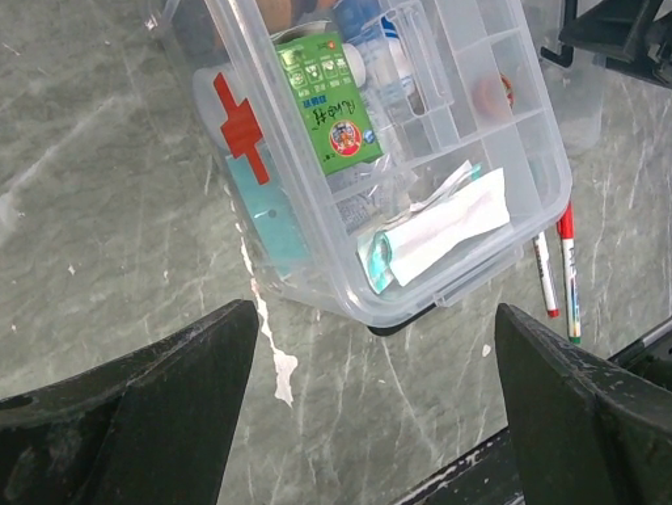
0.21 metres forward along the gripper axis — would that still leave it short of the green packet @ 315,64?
No.
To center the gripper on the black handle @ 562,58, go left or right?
Right, no doubt.
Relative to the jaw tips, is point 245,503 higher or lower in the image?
In the image, point 245,503 appears lower than the jaw tips.
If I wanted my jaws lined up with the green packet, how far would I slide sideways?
0.035 metres left, roughly.
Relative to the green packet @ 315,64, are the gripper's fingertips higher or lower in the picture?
In the picture, the gripper's fingertips appear lower than the green packet @ 315,64.
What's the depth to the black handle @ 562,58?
It's roughly 0.481 metres from the lens.
